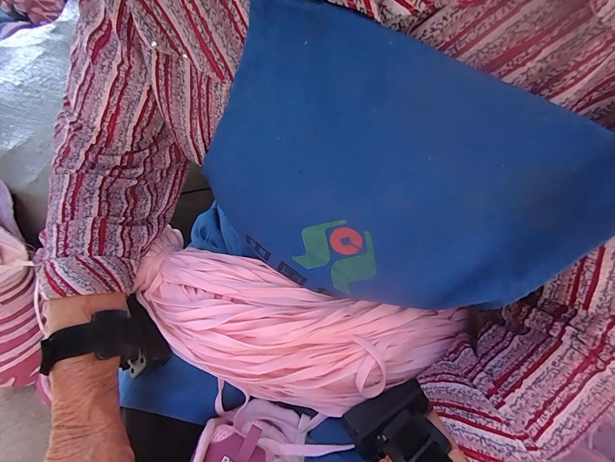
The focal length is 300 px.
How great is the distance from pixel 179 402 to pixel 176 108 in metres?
0.251

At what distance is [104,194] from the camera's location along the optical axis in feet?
0.818

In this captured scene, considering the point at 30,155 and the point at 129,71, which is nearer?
the point at 129,71

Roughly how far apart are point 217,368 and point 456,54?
0.282 m

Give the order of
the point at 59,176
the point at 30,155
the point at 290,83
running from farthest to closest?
the point at 30,155 → the point at 59,176 → the point at 290,83

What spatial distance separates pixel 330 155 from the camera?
19.3 cm

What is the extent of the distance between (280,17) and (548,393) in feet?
0.871

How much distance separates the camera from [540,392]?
0.619ft

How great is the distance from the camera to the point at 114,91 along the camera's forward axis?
21.5 cm

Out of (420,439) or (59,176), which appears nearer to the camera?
(420,439)

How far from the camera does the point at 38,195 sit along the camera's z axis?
1.726 ft

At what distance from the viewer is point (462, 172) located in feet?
0.570

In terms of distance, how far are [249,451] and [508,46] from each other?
0.315 meters

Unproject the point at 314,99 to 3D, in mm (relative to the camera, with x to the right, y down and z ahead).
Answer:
(4, -78, 177)

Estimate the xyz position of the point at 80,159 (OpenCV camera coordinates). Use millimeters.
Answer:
(-189, -59, 240)

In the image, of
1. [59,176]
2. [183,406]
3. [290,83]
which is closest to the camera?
[290,83]

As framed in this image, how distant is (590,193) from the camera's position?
142mm

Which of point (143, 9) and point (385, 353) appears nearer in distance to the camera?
point (143, 9)

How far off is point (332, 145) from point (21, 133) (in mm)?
714

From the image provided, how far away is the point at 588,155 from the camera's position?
0.138 m

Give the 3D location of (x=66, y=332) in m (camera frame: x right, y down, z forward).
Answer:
(-0.172, 0.072, 0.208)

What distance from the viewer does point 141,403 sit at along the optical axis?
26.0 cm

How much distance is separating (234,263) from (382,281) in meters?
0.138
